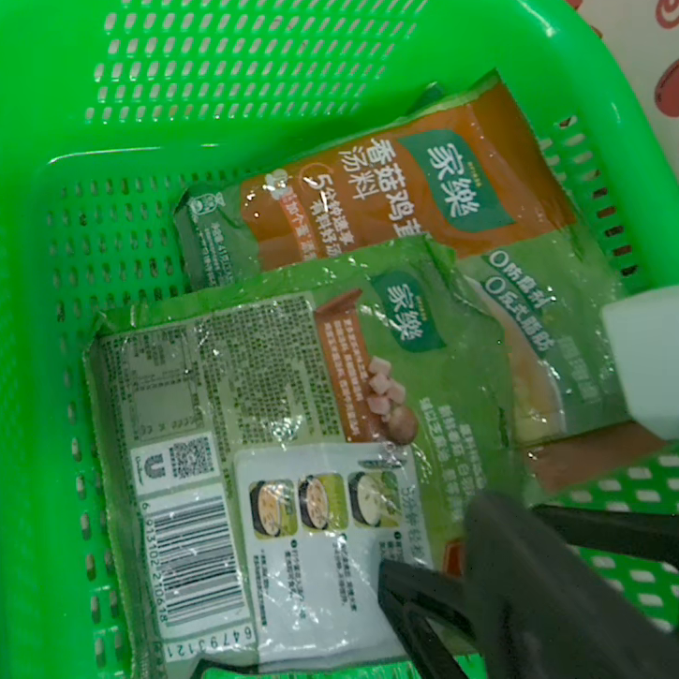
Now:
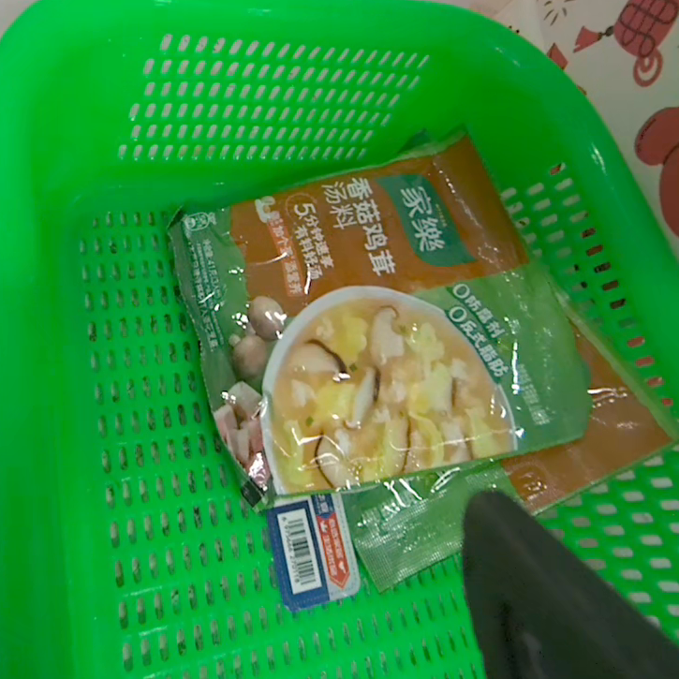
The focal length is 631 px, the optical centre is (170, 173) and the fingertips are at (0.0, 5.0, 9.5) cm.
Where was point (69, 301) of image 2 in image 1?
[34, 279]
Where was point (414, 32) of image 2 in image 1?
out of view
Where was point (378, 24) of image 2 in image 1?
out of view
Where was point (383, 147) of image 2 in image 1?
[386, 101]
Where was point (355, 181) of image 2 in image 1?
[375, 143]
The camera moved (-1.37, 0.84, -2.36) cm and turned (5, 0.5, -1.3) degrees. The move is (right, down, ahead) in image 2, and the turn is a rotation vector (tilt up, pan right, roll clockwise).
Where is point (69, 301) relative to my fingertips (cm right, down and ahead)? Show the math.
In image 1: (34, 279)
Lens distortion: small
With the camera's turn undone = (34, 279) rotated by (-5, -0.5, 1.3) degrees = (23, 334)
Disparity in x = 23 − 69 = -46 px
Pixels from centre = 23 − 170 = -147 px
Depth = (focal length × move right − pixels from centre × move ahead) / disparity = (631 × (-1.37) − (-147) × (-2.36)) / (-46) = (-864.47 − 346.92) / (-46) = -1211.39 / (-46) = 26.3 cm
Right of the camera ≈ -4.2 cm
Down from the camera ≈ 5.0 cm
Offset = (right, down, depth) − fingertips = (-4.2, 5.0, 26.3) − (0.0, 5.0, 9.5) = (-4.2, 0.0, 16.8) cm
Between the fingers? no
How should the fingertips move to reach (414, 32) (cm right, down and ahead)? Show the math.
In image 1: out of view, so can't triangulate
Estimated depth ≈ 26.6 cm
Right of the camera ≈ 10.3 cm
Down from the camera ≈ -5.6 cm
Offset = (right, down, depth) − fingertips = (10.3, -5.6, 26.6) − (0.0, 5.0, 9.5) = (10.3, -10.6, 17.1) cm
Between the fingers? no
